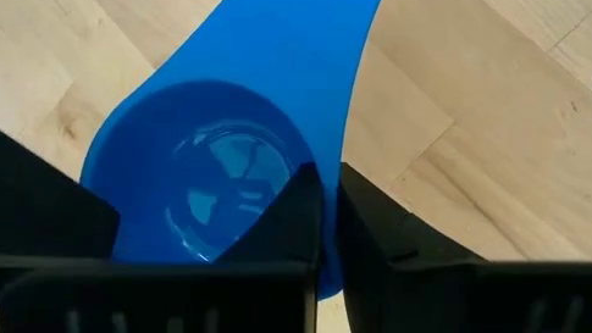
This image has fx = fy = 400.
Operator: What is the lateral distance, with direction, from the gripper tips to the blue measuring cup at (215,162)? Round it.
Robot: left: 3cm
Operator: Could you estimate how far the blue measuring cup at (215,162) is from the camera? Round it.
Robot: approximately 13cm
